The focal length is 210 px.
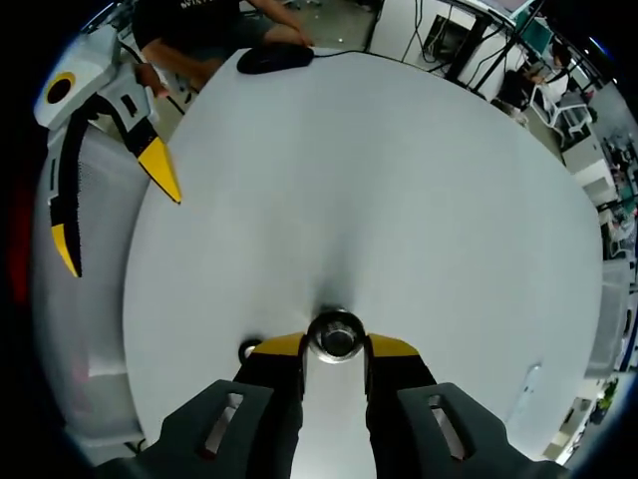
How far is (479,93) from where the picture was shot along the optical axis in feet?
0.84

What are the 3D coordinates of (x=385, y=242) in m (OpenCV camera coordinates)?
(0.052, 0.000, 0.187)

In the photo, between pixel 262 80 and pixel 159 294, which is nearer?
pixel 159 294

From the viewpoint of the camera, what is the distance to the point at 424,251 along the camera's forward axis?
7.37 inches

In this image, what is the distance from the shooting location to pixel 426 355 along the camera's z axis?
6.65 inches

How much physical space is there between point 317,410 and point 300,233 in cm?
17.0

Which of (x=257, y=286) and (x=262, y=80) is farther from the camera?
(x=262, y=80)

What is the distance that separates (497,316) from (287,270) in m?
0.24

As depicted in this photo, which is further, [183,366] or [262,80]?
[262,80]

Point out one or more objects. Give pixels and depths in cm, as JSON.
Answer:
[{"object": "large washer", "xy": [338, 336], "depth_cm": 10.9}]

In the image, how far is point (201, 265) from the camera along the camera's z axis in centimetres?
17.5

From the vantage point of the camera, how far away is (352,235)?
187 millimetres

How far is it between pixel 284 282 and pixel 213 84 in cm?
31.5

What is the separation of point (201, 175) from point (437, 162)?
26.2cm

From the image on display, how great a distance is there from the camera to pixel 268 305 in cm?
17.2

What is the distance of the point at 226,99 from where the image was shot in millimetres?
214

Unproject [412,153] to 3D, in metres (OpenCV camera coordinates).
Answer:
(0.094, -0.100, 0.207)

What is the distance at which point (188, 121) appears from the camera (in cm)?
20.8
